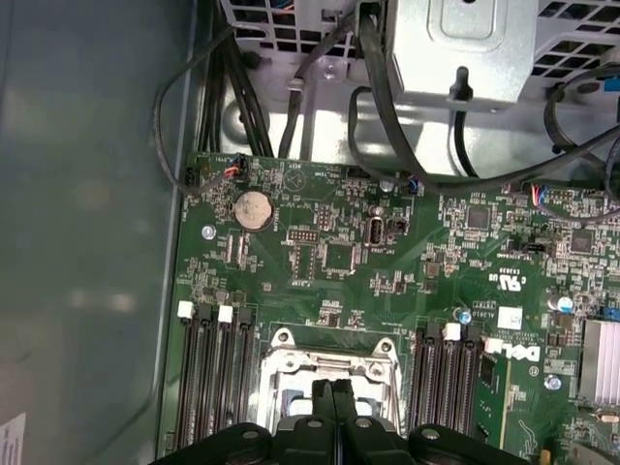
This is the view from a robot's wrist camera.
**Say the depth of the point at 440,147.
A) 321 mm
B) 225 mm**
B)

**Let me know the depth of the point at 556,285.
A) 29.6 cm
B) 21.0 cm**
B)

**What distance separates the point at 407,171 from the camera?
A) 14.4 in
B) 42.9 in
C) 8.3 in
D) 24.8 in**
C)

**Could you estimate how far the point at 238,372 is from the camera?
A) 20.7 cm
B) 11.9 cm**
A)

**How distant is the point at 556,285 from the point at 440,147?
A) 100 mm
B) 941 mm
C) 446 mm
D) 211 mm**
A)

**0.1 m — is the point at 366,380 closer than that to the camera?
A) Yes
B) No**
B)

